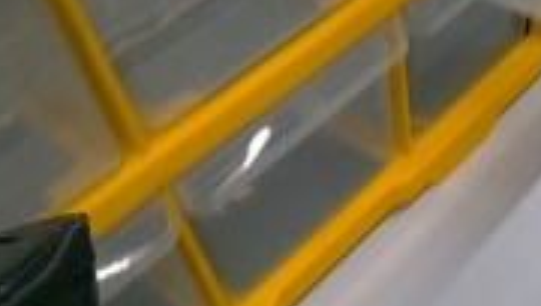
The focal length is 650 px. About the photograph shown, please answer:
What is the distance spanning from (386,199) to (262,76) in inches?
4.26

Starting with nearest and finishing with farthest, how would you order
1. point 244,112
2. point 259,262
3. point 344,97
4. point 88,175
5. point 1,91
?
point 1,91 < point 88,175 < point 244,112 < point 344,97 < point 259,262

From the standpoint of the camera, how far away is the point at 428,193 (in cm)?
33.2

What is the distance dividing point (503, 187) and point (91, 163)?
211 millimetres

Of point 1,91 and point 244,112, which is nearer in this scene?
point 1,91

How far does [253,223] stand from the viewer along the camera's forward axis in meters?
0.265

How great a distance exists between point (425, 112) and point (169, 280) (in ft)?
0.503

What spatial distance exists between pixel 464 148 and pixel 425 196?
0.034 meters

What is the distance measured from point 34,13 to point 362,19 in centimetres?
12.0

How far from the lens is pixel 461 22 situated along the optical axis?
0.318 meters

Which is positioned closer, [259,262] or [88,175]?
[88,175]

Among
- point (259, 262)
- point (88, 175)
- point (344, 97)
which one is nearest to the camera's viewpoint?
point (88, 175)

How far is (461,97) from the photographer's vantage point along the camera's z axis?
0.344 m

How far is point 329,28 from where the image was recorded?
0.244m

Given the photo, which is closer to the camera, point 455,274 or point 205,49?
point 205,49

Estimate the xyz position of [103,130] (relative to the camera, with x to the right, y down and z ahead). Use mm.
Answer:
(-47, -6, 201)

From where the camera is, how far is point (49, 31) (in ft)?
0.594

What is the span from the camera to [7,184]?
18.8cm

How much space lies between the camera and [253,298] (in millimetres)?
277

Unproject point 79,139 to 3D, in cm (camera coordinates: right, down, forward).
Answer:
(-5.3, -0.3, 19.7)

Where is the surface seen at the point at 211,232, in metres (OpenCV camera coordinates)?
(-0.021, 0.030, 0.249)

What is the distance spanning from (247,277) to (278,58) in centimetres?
9.4

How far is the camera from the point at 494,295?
278 millimetres
